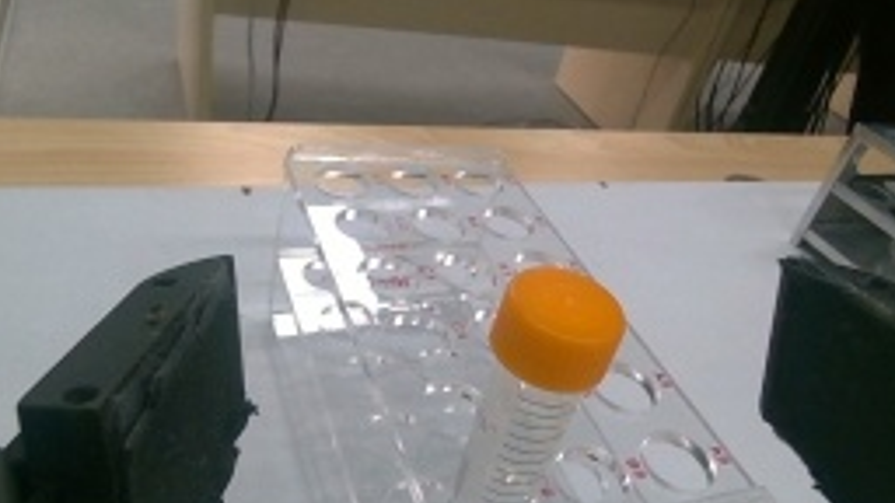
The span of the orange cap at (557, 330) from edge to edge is 2 cm.
